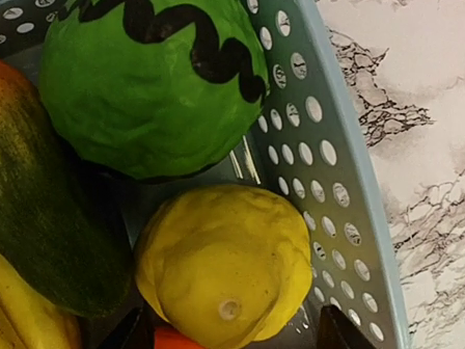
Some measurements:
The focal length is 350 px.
Question: Pulling the banana at pixel (49, 331) to centre it in the picture: is the leading edge its left or right side?
Answer: right

Question: Do you disagree or agree: the gripper isn't to the left of the banana at pixel (49, 331) in the wrist camera image.
Answer: agree

Question: Suppose another picture is butted against this photo's left edge. Is the basket at pixel (304, 150) nearer that shared border than the opposite edge?
Answer: no

Question: In which direction, left or right, would the basket at pixel (304, 150) travel across the frame if it were taken away from the middle?
Answer: right

